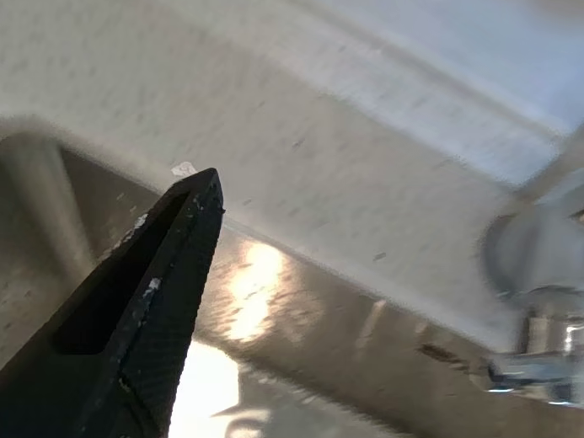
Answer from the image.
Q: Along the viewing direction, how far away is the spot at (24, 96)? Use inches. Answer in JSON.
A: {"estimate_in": 11.2}
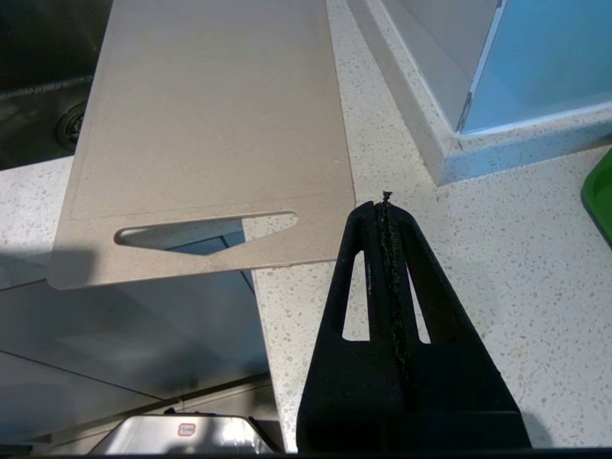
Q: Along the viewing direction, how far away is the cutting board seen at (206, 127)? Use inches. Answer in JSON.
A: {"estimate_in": 16.4}
